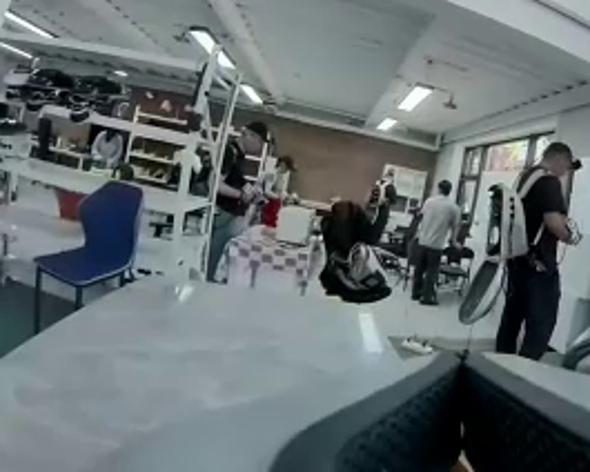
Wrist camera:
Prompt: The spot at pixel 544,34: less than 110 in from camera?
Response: yes

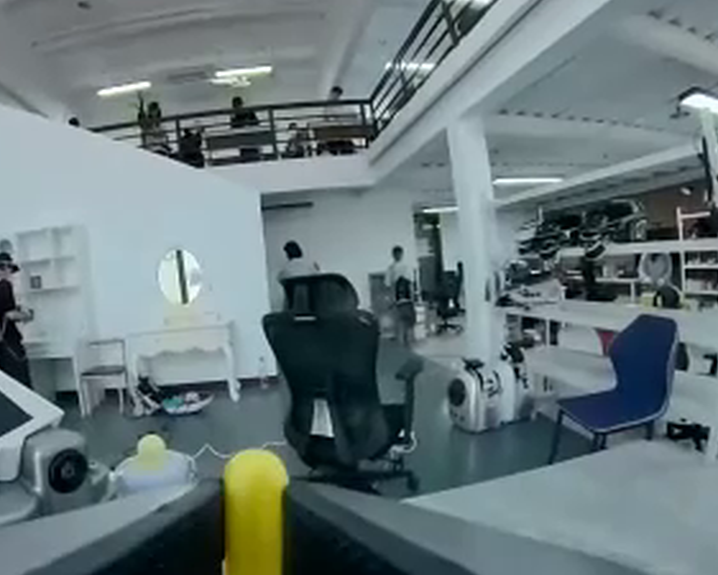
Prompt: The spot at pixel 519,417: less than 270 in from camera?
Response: yes

